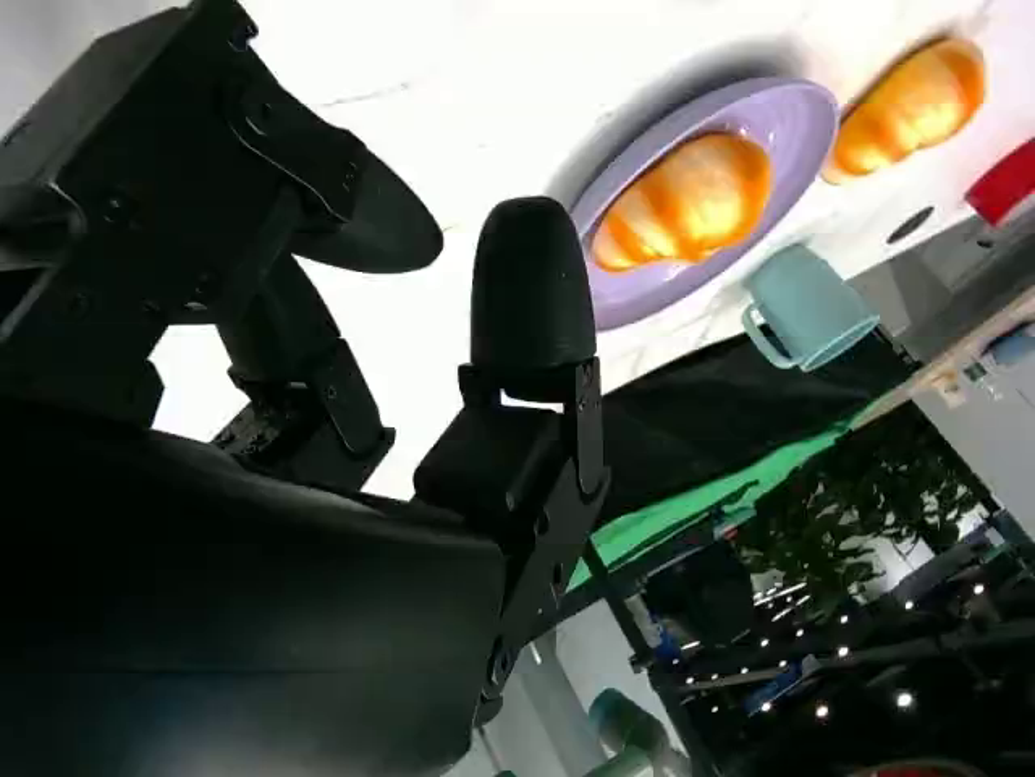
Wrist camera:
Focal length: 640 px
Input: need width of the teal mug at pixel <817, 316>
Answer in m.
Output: 0.092 m.
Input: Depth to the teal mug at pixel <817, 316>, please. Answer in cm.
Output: 54.3 cm.
